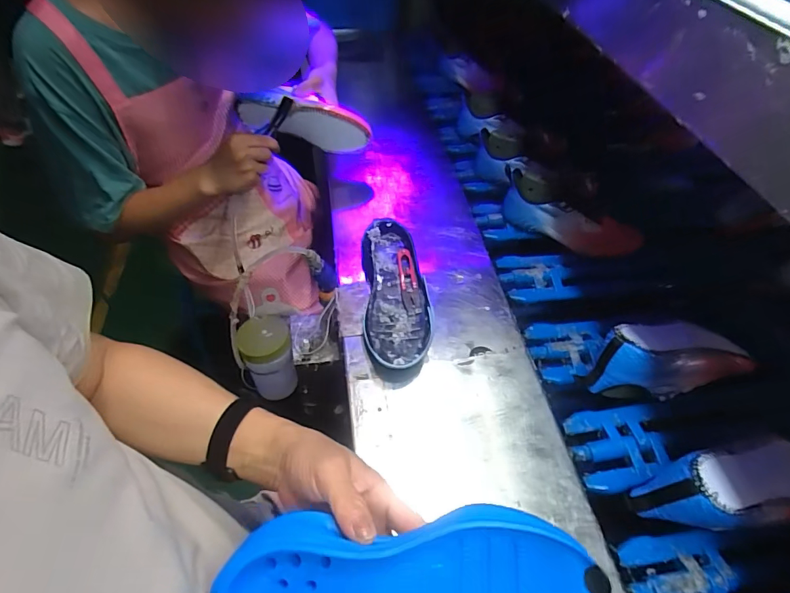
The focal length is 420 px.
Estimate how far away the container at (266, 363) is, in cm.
63.5
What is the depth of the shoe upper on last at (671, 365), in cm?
54.6
